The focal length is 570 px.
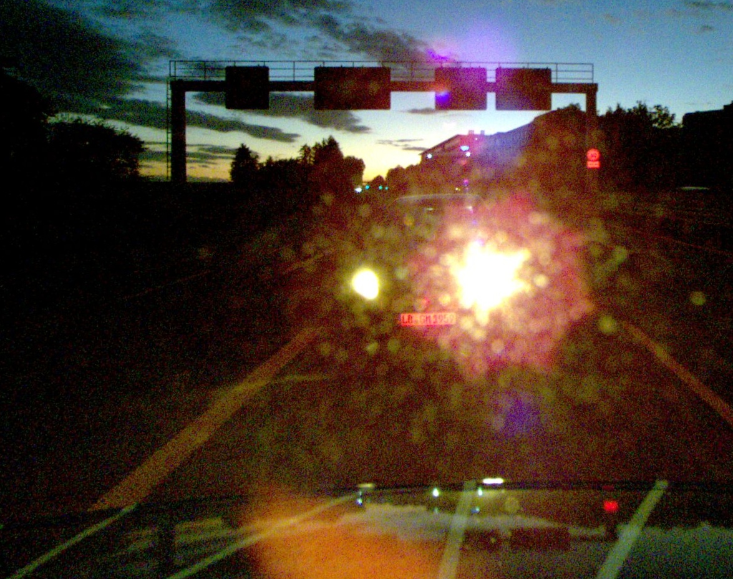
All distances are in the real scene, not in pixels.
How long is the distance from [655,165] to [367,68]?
117 ft

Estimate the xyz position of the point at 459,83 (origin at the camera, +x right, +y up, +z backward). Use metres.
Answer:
(4.59, 10.45, -27.71)

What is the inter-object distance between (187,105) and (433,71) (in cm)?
1287

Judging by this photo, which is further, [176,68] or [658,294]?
[176,68]

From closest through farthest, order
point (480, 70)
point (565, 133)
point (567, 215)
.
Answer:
point (567, 215)
point (480, 70)
point (565, 133)

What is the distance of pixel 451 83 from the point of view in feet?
91.1

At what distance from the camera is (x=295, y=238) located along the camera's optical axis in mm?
22417

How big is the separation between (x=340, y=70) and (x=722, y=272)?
23582 millimetres

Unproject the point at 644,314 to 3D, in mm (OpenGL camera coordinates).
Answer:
(3481, -358, -6855)

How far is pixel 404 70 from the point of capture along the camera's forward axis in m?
27.9

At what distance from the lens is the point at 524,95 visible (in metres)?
28.0

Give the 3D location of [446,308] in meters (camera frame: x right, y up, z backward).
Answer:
(0.69, -0.17, -4.97)

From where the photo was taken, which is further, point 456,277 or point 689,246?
point 689,246

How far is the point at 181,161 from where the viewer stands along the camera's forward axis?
3027 centimetres

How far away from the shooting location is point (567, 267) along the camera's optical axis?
431 inches

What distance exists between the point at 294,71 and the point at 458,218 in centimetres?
2516

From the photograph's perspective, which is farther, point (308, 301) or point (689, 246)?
point (689, 246)

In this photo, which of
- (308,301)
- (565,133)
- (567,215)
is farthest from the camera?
(565,133)

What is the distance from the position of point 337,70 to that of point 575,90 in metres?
12.4

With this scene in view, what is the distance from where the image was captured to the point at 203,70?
2945 cm

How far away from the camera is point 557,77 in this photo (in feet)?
88.2

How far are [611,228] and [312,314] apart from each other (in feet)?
45.3

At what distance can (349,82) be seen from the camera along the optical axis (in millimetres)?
28558
